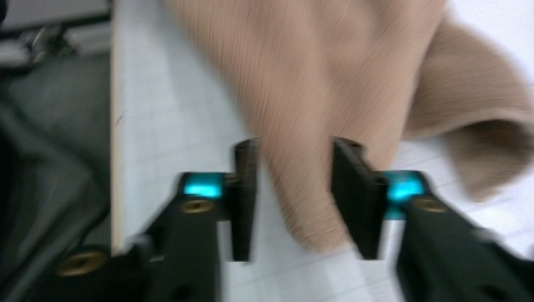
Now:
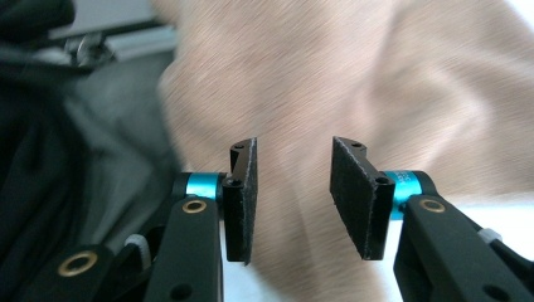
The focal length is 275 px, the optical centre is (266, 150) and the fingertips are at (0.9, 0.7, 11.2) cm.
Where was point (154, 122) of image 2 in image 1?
[96, 125]
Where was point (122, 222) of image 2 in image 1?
[56, 230]
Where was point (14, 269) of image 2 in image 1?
out of view
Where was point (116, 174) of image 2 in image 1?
[50, 181]
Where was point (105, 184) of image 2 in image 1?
[37, 192]
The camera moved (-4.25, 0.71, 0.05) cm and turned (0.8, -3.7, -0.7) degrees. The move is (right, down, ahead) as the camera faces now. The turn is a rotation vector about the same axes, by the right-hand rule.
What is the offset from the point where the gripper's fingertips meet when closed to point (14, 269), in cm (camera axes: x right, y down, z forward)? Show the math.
Same point in image 1: out of view, so can't triangulate
Depth by eye ~ 19.8 cm
Right of the camera ~ -18.3 cm
Down from the camera ~ 8.7 cm
Offset = (right, down, depth) - fingertips = (-18.3, 8.7, 19.8) - (0.9, 0.7, 11.2) = (-19.2, 8.0, 8.6) cm
Would closing now pinch that exact spot? no
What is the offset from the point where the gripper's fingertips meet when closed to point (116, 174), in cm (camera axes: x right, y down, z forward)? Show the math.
Same point in image 1: (50, 181)
Lens distortion: small
With the camera's turn undone = (50, 181) rotated by (-0.8, 3.7, 0.7) degrees = (77, 181)
Disparity in x = 77 - 116 = -39 px
Pixels from centre = 77 - 266 = -189 px
Depth = (focal length * move right - pixels from centre * move ahead) / disparity = (275 * (-4.25) - (-189) * 0.05) / (-39) = (-1168.75 - (-9.45)) / (-39) = -1159.3 / (-39) = 29.7 cm
Right of the camera ~ -16.4 cm
Down from the camera ~ 2.6 cm
Offset = (right, down, depth) - fingertips = (-16.4, 2.6, 29.7) - (0.9, 0.7, 11.2) = (-17.3, 1.9, 18.5) cm
Would closing now pinch that exact spot? no
